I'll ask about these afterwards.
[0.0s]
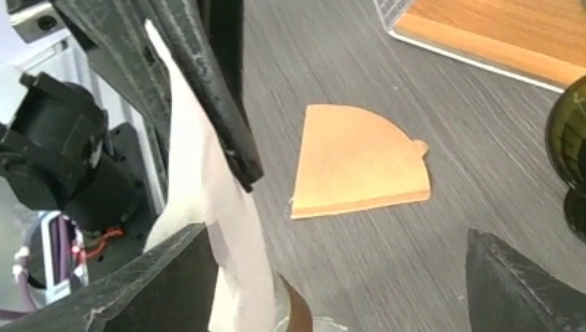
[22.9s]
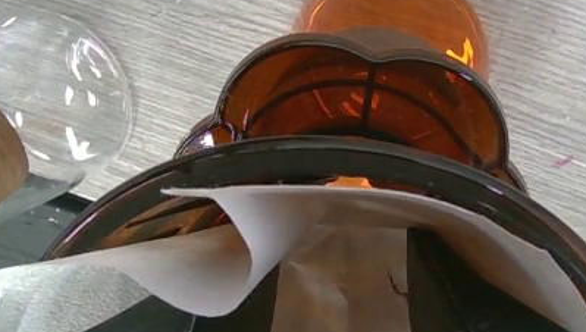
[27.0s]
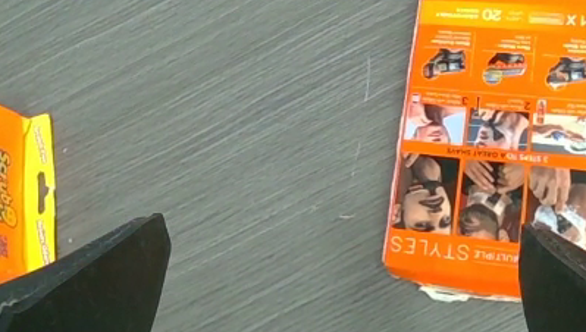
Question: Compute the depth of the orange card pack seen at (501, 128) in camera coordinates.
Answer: 31.4 cm

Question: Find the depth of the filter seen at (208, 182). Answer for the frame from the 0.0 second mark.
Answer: 15.8 cm

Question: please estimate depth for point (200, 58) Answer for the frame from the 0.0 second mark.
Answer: 16.2 cm

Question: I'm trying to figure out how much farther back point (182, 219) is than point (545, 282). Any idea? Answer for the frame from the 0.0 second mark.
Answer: 5.6 cm

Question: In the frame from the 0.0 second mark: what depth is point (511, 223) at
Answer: 43.8 cm

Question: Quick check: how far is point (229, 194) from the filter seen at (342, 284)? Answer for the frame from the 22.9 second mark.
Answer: 4.9 cm

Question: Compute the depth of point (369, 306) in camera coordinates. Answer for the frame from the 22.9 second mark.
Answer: 12.9 cm

